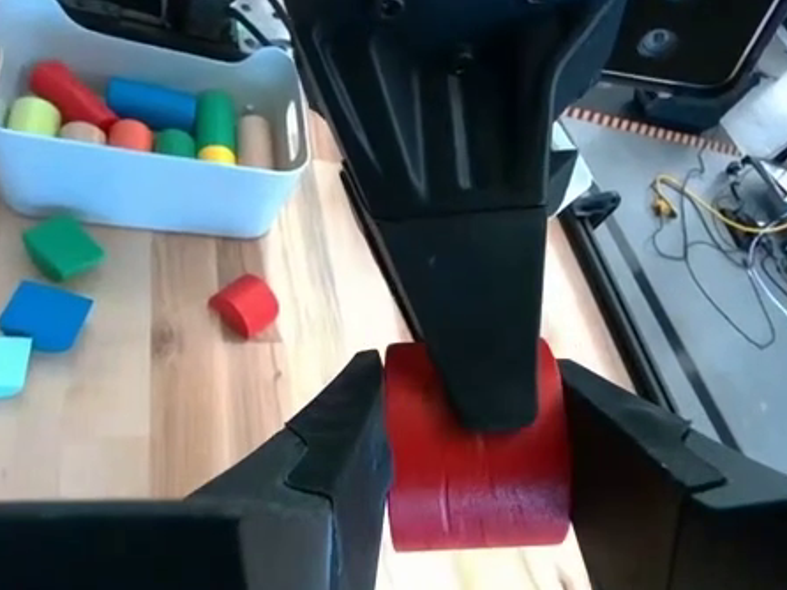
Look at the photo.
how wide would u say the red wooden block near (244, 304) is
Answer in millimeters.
37 mm
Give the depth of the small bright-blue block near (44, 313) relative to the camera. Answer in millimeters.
320 mm
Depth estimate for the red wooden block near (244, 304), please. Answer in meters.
0.379 m
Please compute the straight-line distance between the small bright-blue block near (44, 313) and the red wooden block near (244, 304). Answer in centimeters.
11.2 cm
